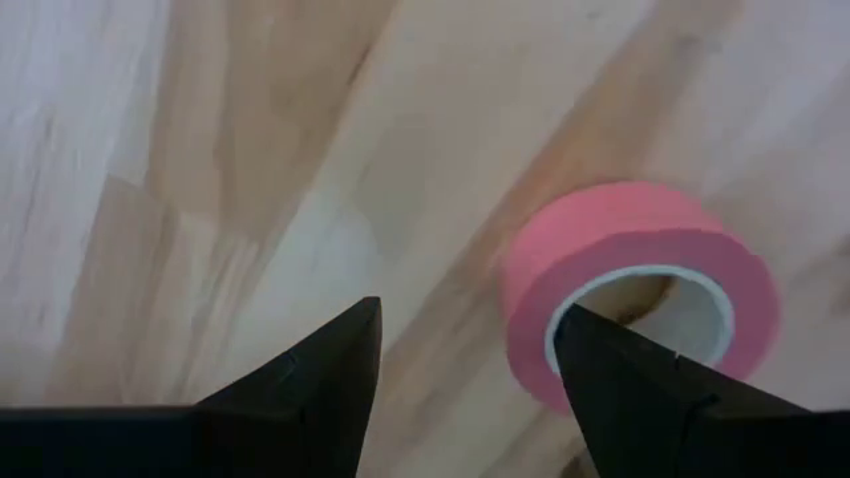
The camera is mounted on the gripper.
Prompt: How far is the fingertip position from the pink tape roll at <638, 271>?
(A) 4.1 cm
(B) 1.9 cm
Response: (A) 4.1 cm

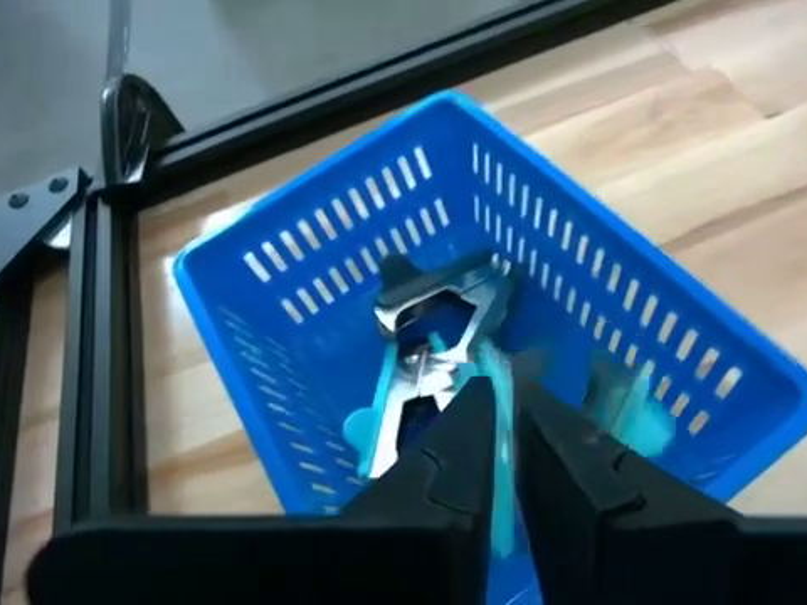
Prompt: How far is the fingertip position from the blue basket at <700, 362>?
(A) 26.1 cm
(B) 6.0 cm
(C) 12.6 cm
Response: (B) 6.0 cm

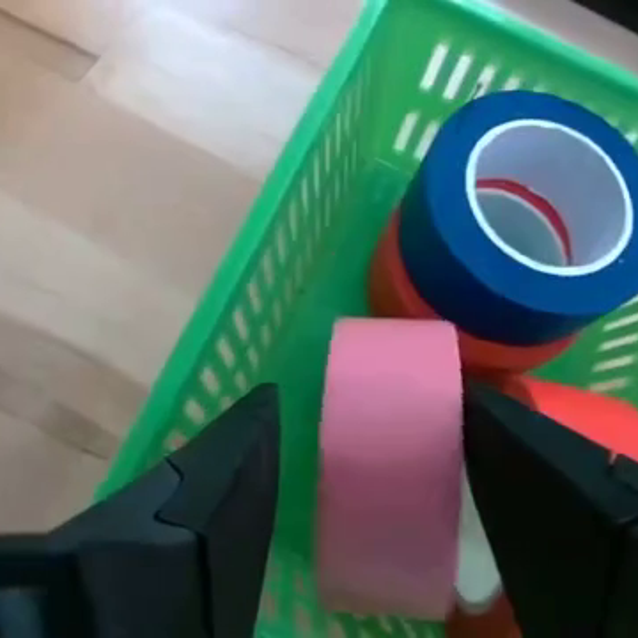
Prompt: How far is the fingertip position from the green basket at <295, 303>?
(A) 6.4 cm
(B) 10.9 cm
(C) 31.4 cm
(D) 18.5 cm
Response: (A) 6.4 cm

